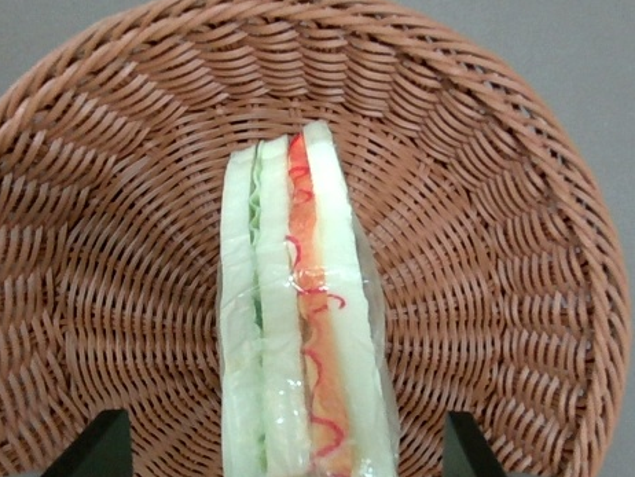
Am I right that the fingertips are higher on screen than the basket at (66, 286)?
No.
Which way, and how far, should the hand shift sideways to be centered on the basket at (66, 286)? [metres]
Left: 0.115 m.
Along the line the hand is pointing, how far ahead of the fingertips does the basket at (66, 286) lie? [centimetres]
9.9 cm.
